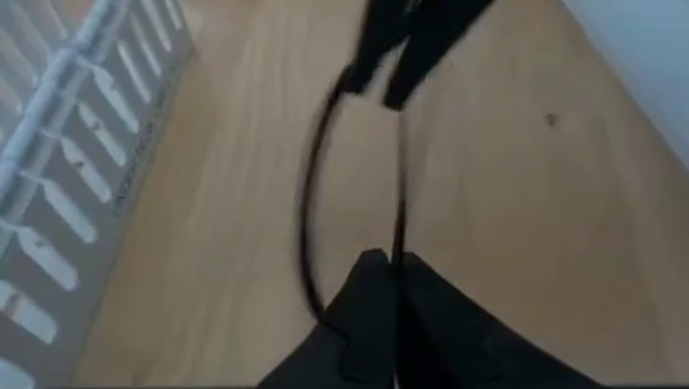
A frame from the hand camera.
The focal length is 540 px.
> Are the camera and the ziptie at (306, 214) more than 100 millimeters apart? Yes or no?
yes
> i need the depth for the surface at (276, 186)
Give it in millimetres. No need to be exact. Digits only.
174
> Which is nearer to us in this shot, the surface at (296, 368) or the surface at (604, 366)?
surface at (296, 368)
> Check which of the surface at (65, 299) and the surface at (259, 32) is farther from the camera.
surface at (259, 32)
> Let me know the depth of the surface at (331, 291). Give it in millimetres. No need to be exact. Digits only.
149
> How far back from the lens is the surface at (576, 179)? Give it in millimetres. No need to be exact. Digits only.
160
